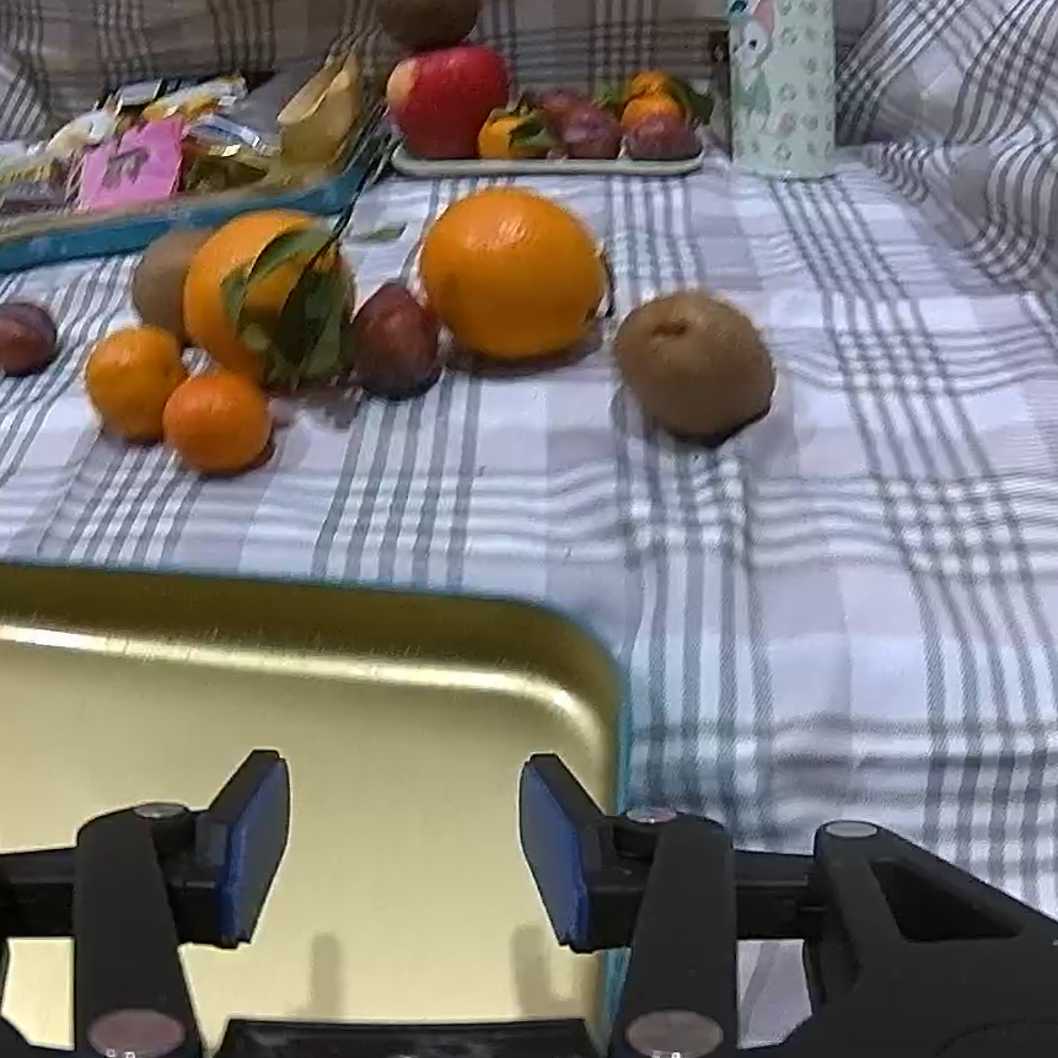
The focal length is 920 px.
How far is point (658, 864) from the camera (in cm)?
8.5
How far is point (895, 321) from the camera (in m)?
0.352
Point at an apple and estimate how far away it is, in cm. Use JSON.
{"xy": [447, 95], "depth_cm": 49.7}
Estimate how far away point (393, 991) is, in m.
0.210
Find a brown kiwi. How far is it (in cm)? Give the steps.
Position in the image: (693, 361)
Endpoints: (662, 297), (730, 433)
Span in the image = √((730 - 662)² + (433 - 297)²) = 152 px
Real span ≈ 5.2 cm
Distance from the camera = focal length · real span / span in the image = 920 · 5.2 / 152 = 31.5 cm
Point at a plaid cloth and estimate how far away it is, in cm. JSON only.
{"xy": [1020, 594], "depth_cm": 24.6}
